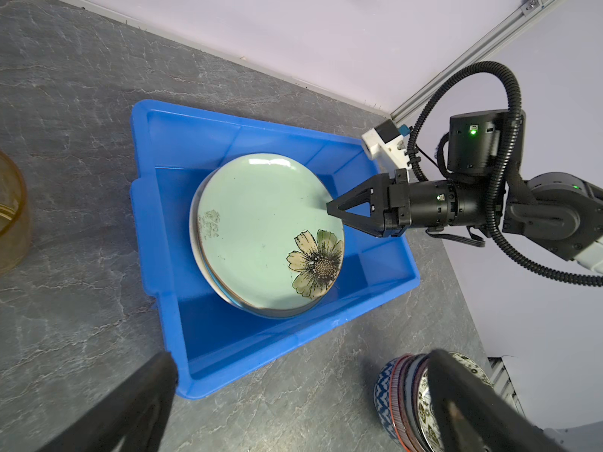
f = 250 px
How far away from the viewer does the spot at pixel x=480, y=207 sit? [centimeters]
30.0 cm, roughly.
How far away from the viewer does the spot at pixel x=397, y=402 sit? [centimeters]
33.5 cm, roughly.
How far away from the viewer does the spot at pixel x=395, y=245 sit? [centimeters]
42.4 cm, roughly.
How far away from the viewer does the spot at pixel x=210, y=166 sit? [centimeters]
34.5 cm, roughly.
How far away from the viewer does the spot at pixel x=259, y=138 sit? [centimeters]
32.5 cm, roughly.
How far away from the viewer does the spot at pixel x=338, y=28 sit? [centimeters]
51.1 cm, roughly.
